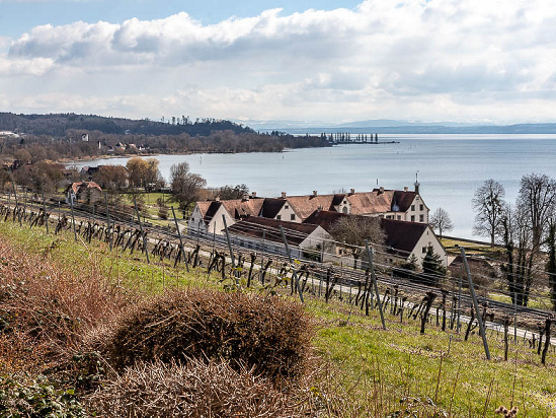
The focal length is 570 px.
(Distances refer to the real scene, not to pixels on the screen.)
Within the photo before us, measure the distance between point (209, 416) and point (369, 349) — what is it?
555 centimetres

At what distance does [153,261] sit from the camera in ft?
68.8

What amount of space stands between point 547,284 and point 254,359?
116ft

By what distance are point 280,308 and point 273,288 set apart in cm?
114

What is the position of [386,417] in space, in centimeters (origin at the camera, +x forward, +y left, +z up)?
(524, -100, -192)

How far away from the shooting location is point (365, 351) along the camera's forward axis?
30.7 ft

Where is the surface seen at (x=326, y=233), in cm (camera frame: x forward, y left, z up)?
(4531, -388, -198)

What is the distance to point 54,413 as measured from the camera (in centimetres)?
491

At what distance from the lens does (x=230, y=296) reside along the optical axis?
621 cm

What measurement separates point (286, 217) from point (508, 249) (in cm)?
2049

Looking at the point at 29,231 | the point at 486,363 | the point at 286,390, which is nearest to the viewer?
the point at 286,390

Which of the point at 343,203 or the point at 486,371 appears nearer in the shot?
the point at 486,371

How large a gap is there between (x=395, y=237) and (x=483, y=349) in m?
33.9

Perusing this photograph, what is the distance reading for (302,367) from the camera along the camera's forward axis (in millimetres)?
6050

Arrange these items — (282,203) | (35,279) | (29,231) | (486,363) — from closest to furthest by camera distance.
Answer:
(35,279) < (486,363) < (29,231) < (282,203)

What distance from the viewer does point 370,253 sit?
1168 cm

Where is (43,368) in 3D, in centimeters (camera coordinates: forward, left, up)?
(710, 297, -202)

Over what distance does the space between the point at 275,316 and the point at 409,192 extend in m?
61.7

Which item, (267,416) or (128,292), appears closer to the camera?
(267,416)

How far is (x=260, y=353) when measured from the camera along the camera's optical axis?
19.3 ft

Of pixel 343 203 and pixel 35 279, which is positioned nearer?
pixel 35 279

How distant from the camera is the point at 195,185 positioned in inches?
3011

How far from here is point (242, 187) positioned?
7579 cm
